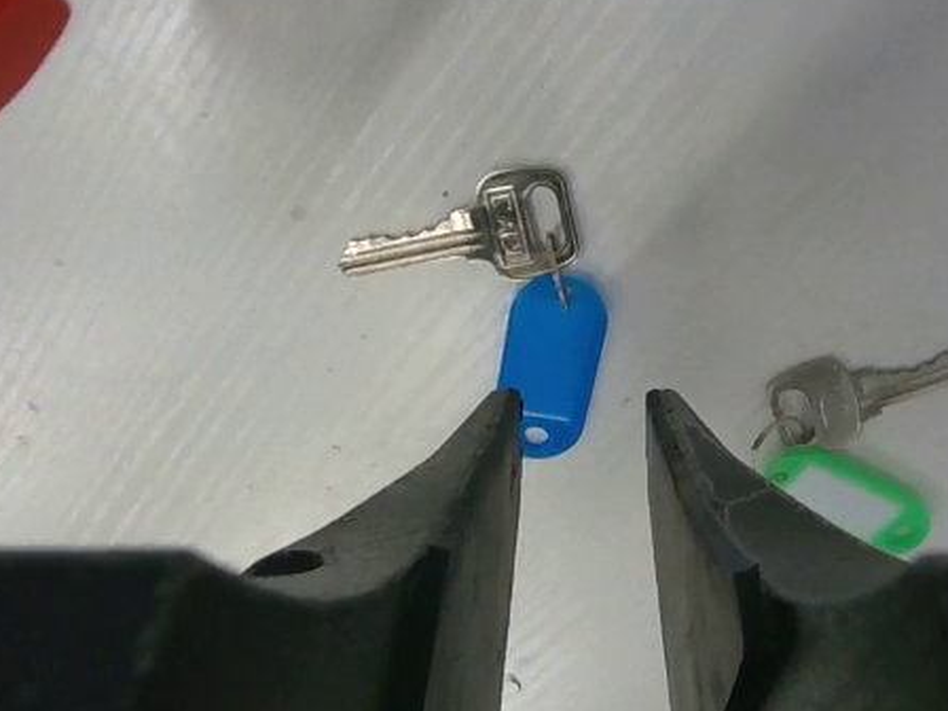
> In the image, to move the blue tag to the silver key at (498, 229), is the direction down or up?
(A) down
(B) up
B
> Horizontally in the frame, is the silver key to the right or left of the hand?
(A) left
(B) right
A
